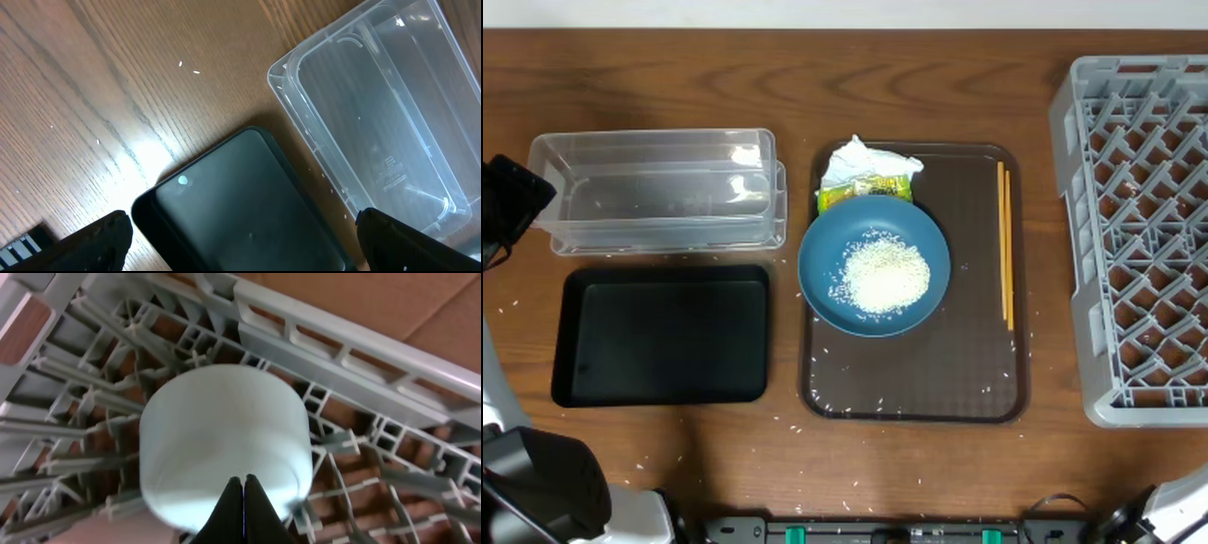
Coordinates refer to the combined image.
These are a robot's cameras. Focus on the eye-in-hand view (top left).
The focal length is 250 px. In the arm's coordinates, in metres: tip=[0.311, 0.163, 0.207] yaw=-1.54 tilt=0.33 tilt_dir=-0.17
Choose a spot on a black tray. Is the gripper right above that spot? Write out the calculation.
Black tray: at (225, 196)
Spot straight below the gripper: (229, 139)
Error right in the picture ≈ -0.004 m
Error up in the picture ≈ -0.076 m
Picture right, in the arm's axes = (cos(yaw), sin(yaw)) = (cos(-1.54), sin(-1.54)) = (0.031, -1.000)
Picture up, in the arm's axes = (-sin(yaw), cos(yaw)) = (1.000, 0.031)
Move = error right * picture right + error up * picture up = -0.004 * (0.031, -1.000) + (-0.076) * (1.000, 0.031) = (-0.076, 0.002) m
New position = tip + move = (0.311, 0.163) + (-0.076, 0.002) = (0.235, 0.165) m
Distance to move = sqrt((-0.076)^2 + 0.002^2) = 0.076 m
Lined up (within 0.02 m)? 0.076 >= 0.02, so no
